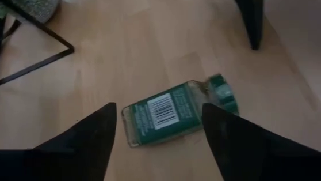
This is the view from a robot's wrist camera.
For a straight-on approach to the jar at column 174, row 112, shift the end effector 1.7 cm right and 3.0 cm down.
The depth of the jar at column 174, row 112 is 16.8 cm.
